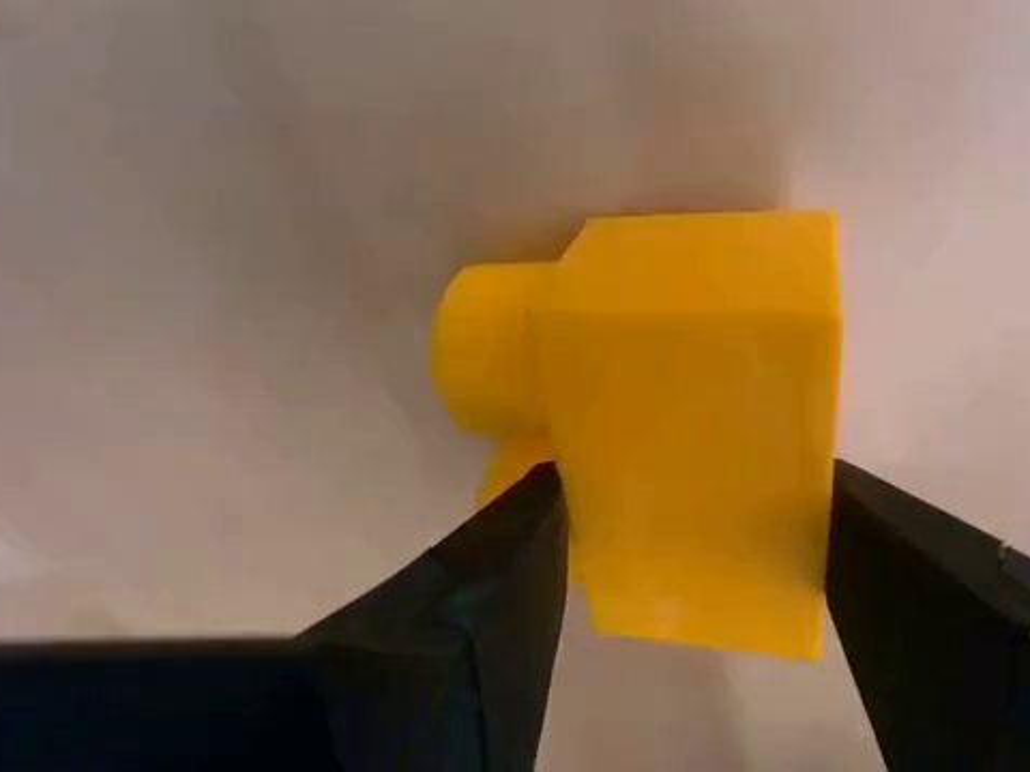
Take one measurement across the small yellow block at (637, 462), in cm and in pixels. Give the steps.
Physical size ≈ 6.6 cm
Edge pixels: (637, 217), (637, 637)
Size in the image = 637 − 217 = 420 px
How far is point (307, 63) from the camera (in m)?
0.096
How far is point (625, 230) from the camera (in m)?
0.106
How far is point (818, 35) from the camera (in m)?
0.099
